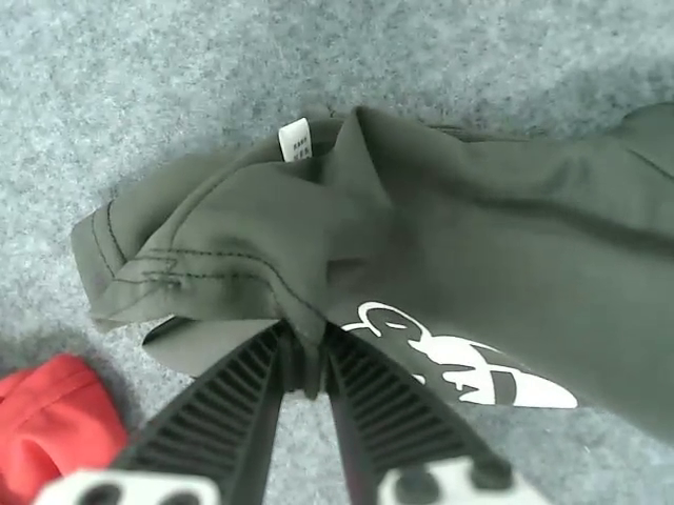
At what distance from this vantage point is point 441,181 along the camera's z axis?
0.18 meters

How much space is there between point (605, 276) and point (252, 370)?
14.2cm

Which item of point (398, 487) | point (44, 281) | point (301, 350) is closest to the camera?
point (398, 487)

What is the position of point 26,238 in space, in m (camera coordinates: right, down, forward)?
(-0.135, -0.006, 0.209)

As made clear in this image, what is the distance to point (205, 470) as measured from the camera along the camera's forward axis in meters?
0.08

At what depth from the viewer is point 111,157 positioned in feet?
0.66

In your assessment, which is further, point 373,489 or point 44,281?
point 44,281

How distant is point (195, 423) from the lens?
9.0cm

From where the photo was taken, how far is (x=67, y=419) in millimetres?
195

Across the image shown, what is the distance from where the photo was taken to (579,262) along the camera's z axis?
7.09 inches

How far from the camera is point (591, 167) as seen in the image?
174 millimetres

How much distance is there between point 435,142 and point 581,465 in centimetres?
16.2

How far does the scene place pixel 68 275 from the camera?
0.21 m

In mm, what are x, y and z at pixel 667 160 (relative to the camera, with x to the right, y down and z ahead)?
(119, -33, 170)

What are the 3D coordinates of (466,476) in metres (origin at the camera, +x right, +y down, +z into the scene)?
(0.021, 0.035, 0.076)

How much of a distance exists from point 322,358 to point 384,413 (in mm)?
31

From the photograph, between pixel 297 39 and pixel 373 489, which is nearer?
pixel 373 489

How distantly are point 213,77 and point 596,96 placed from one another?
151 mm

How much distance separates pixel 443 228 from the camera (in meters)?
0.18

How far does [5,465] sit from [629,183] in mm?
263

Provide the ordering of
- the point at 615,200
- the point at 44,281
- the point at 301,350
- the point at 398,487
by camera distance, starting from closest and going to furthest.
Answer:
the point at 398,487, the point at 301,350, the point at 615,200, the point at 44,281

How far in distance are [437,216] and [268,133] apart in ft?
0.25

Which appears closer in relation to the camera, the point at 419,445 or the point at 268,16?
the point at 419,445
